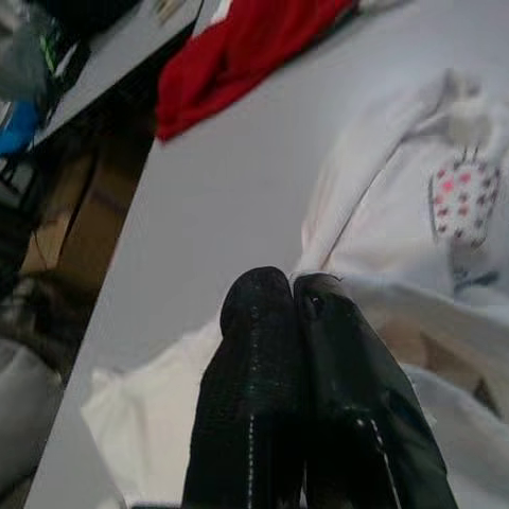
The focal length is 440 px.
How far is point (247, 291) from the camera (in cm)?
8.4
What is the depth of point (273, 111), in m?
0.490
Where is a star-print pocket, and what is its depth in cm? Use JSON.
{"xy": [463, 186], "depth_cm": 23.2}
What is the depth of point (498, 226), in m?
0.234
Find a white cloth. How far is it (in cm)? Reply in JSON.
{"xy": [369, 233], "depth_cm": 24.3}
